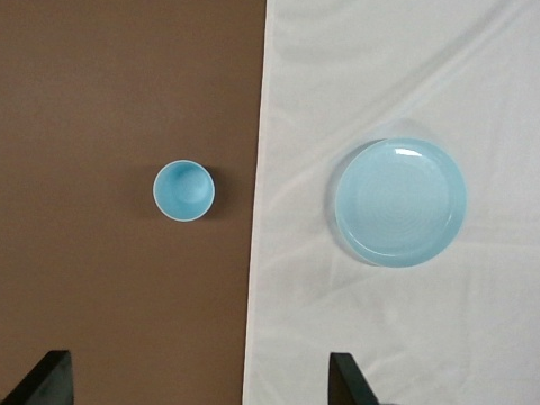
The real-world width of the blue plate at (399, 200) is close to 19.7 centimeters.
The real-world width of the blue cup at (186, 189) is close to 8.5 centimeters.
